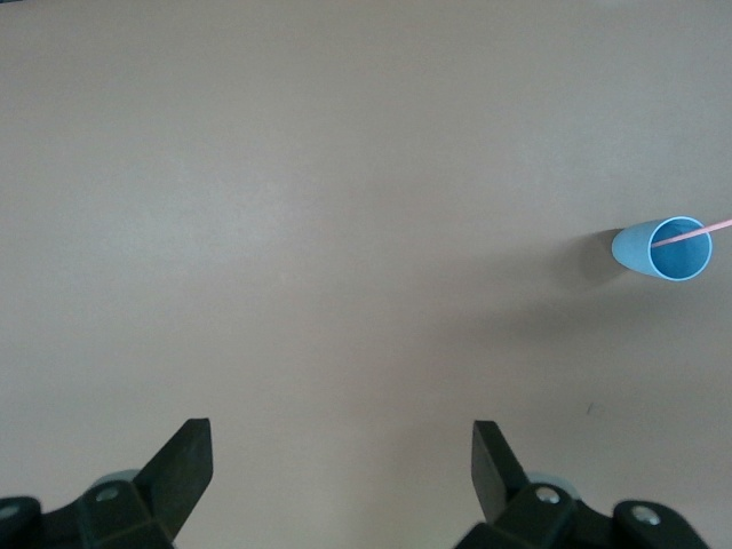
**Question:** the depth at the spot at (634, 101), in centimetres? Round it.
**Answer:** 61 centimetres, roughly.

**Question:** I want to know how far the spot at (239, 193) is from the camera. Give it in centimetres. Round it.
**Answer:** Somewhere near 62 centimetres.

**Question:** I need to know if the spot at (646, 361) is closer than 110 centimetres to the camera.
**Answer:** Yes

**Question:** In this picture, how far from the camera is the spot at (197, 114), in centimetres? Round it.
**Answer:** It's about 61 centimetres away.

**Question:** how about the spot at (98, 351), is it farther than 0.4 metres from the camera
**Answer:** Yes

